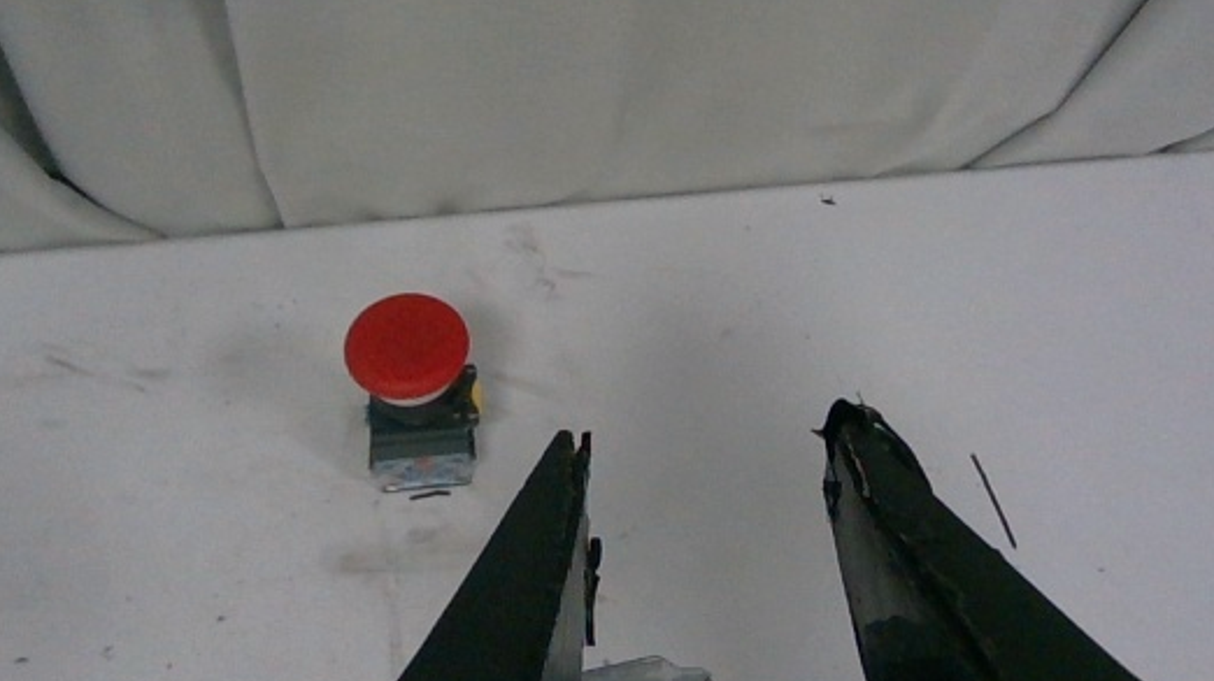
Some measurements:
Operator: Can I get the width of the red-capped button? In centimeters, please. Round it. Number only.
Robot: 4
